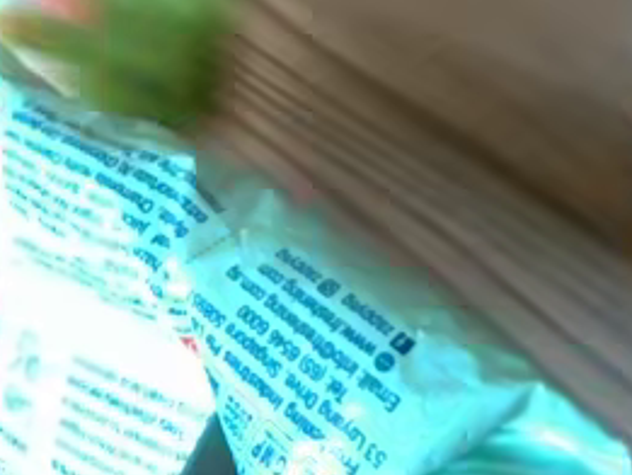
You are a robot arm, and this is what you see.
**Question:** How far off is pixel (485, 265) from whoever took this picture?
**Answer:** 0.168 metres.

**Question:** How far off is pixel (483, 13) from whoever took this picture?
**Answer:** 0.157 metres.

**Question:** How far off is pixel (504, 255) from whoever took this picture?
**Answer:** 0.165 metres.

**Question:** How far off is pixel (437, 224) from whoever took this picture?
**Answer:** 0.176 metres.

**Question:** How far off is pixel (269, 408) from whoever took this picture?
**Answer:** 0.079 metres.

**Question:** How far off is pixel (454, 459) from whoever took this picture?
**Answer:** 0.079 metres.

